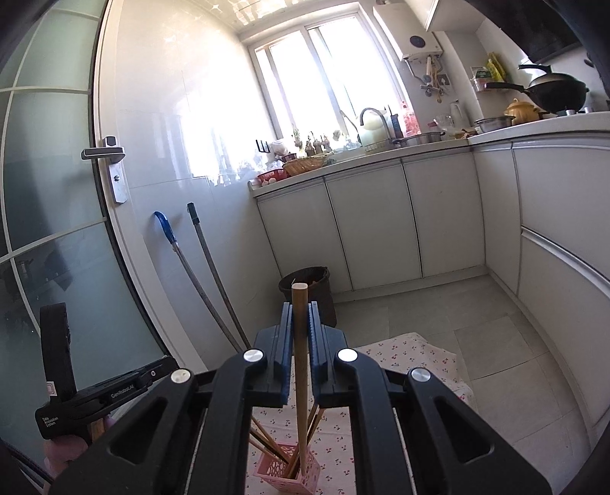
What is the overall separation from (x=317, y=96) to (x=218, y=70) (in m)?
0.83

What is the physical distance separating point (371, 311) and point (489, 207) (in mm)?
837

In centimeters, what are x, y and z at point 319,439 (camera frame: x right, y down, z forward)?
(3.7, 38.3, 36.3)

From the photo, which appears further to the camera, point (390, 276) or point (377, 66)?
point (377, 66)

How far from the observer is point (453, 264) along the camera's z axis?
109.8 cm

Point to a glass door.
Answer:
(46, 228)

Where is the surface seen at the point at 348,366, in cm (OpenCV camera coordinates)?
(1.6, 4.0, 7.3)

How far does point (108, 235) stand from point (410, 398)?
0.57 metres

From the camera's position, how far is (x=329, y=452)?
0.33 meters

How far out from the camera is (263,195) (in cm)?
126.7

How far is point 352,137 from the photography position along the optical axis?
1551mm

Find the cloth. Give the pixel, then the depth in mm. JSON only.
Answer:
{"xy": [412, 354], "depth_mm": 501}

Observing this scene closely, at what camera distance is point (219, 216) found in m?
0.96

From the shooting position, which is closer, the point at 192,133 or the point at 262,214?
the point at 192,133

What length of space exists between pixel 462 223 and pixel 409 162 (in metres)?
0.42

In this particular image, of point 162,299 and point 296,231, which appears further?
point 296,231

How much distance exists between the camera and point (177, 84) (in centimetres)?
73.3

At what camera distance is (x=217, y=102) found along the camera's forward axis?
1040mm

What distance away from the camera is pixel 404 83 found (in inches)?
49.22
